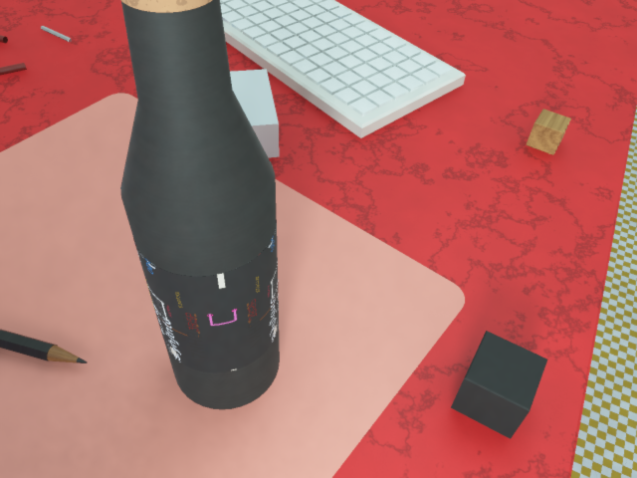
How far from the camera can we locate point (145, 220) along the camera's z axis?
8.16 inches

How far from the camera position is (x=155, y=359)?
32.6 centimetres

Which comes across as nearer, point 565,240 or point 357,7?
point 565,240

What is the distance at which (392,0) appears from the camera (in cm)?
64.1

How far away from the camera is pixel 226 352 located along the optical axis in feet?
0.87

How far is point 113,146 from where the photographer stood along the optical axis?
451mm

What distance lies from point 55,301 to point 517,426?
0.903 ft

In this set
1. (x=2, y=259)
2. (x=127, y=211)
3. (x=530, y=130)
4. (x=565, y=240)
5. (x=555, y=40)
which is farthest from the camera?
(x=555, y=40)

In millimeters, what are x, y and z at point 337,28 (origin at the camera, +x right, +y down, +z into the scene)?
(19, -206, 559)

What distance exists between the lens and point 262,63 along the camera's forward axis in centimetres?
53.1

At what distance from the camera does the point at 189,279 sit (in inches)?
8.82

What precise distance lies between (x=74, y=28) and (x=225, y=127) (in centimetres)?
46.9

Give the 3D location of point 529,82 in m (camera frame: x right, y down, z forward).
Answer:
(0.198, -0.148, 0.539)

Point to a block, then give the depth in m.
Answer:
(500,384), 0.287 m

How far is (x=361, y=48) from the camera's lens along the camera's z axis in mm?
536

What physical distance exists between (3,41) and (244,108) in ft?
0.94

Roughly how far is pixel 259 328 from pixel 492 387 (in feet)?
0.40

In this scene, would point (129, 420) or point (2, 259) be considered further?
point (2, 259)
